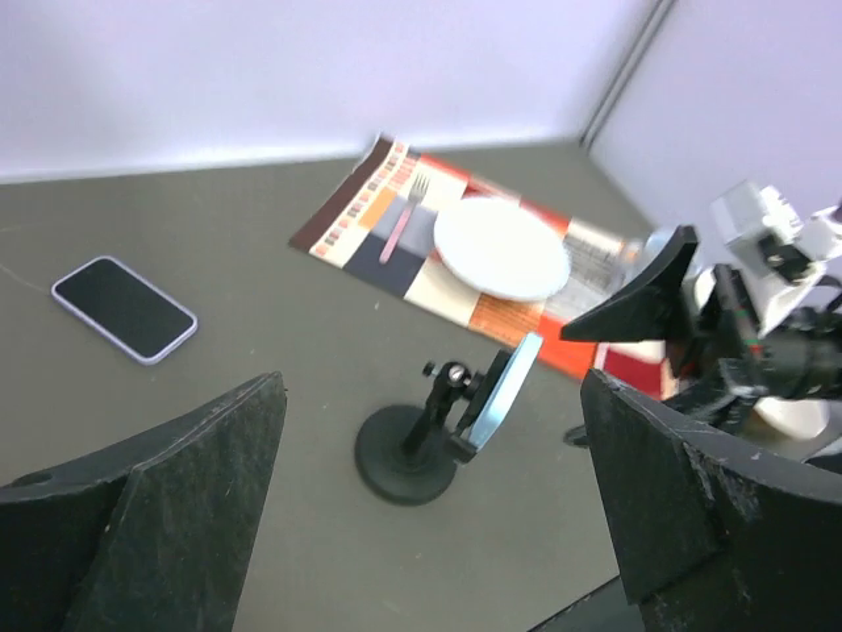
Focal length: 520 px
Prompt: Grasp planning: width of the phone at 145,321? Round it.
Response: 8 centimetres

